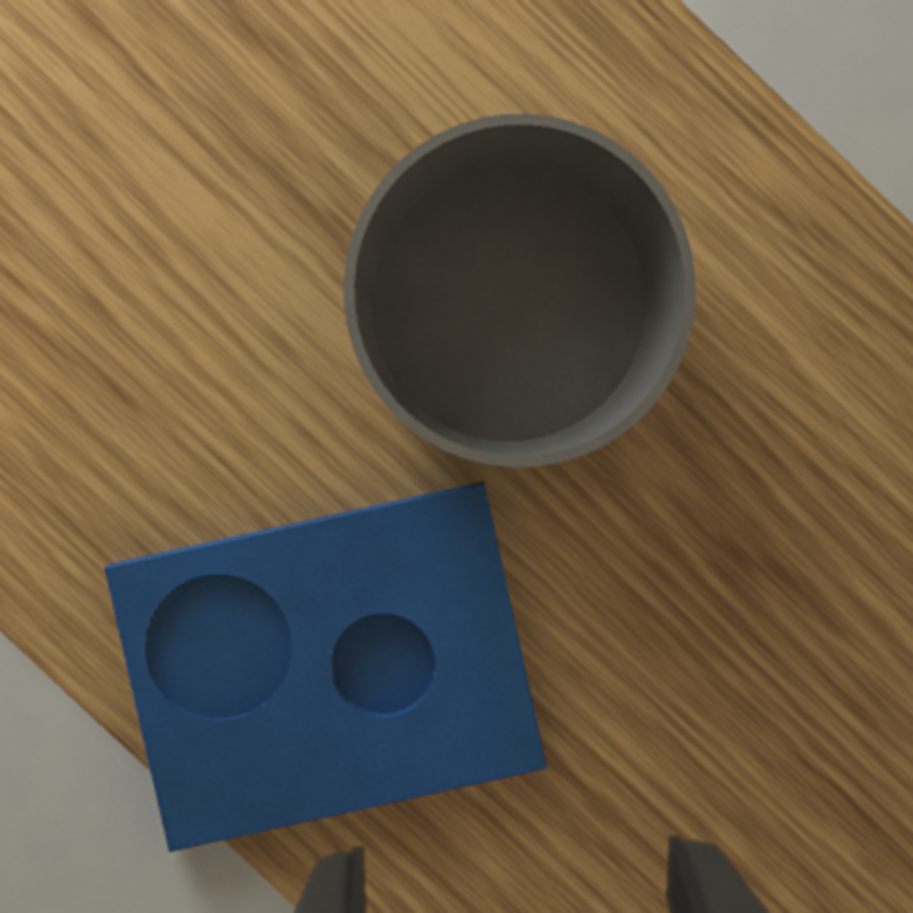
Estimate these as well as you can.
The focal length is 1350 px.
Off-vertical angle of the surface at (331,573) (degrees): 90
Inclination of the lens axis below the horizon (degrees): 88
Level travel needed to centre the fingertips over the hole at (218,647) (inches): 2
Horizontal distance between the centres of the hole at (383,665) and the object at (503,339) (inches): 4
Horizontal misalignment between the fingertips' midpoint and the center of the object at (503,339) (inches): 3
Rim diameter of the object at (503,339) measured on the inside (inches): 3
